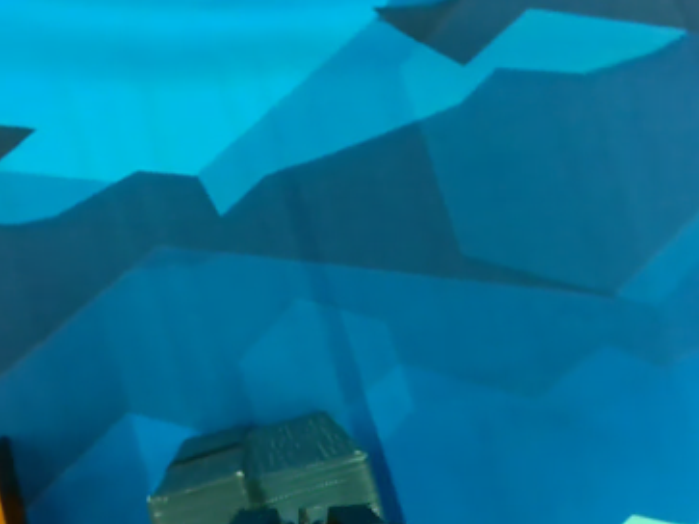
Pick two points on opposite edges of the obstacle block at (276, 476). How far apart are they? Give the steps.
Actual span: about 7.5 cm
Opposite edges: (149, 501), (366, 460)
Apparent span = sqrt((366 - 149)^2 + (501 - 460)^2) = 221 px
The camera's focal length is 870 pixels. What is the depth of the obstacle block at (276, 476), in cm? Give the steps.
Depth = focal length * actual span / apparent span = 870 * 7.5 / 221 = 29.5 cm
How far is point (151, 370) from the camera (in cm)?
44.7
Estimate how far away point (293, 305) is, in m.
0.45
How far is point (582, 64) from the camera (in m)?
0.45
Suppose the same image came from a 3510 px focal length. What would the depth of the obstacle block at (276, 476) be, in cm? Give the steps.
Depth = focal length * actual span / apparent span = 3510 * 7.5 / 221 = 119.1 cm
